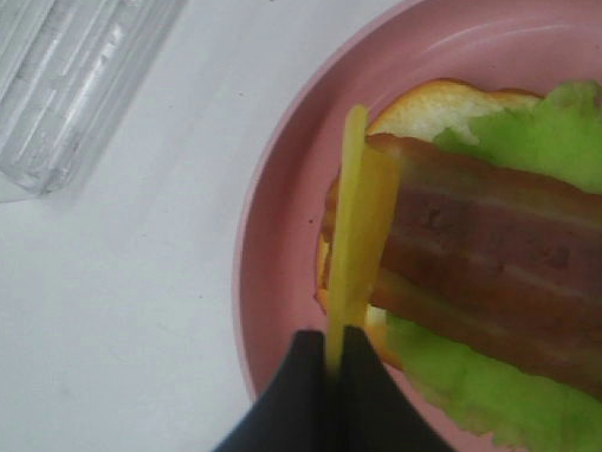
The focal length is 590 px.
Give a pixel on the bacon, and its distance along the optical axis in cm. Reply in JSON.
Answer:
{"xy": [539, 277], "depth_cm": 18.1}

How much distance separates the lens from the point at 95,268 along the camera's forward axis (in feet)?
0.842

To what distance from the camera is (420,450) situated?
0.076 m

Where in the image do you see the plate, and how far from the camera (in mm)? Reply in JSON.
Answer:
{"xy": [278, 217], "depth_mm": 217}

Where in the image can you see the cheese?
(357, 224)

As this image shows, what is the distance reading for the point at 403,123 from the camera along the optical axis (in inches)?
7.86

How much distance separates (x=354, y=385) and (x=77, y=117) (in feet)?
0.672

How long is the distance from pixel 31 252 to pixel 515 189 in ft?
0.663

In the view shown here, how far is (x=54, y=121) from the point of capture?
0.258 meters

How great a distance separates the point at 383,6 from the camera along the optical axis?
0.224 m

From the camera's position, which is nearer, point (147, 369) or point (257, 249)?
point (257, 249)

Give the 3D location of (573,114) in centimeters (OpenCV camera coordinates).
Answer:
(8.5, -3.5, 18.2)

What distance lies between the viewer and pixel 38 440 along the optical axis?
0.264m

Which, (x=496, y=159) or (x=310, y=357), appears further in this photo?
(x=496, y=159)

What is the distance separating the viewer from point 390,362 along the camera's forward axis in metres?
0.198

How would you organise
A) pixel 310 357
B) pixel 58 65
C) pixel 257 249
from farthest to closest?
pixel 58 65 > pixel 257 249 > pixel 310 357

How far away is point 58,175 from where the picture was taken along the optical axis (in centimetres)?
25.9

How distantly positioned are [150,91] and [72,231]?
0.225ft

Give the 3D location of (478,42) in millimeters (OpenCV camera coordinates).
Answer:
(63, -65, 207)
